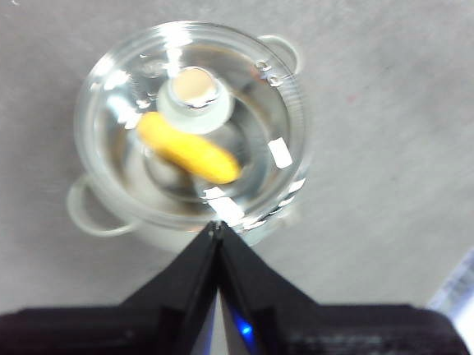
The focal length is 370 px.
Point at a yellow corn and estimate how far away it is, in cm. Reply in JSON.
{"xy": [188, 148], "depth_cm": 43.7}
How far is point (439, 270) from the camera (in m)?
0.47
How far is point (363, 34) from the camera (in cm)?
61.9
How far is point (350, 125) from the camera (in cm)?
55.2
